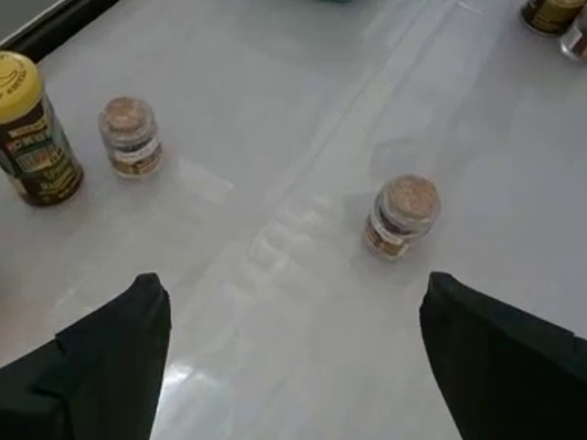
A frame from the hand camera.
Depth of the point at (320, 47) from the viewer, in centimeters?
Maybe 46.4 centimeters.

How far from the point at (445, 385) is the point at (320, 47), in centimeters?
I'd say 41.5 centimeters.

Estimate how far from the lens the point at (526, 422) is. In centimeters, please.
Roughly 7.4 centimeters.

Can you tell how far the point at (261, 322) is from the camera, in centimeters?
Roughly 33.3 centimeters from the viewpoint.

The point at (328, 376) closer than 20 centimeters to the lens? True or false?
false

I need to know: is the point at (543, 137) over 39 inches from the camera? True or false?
false

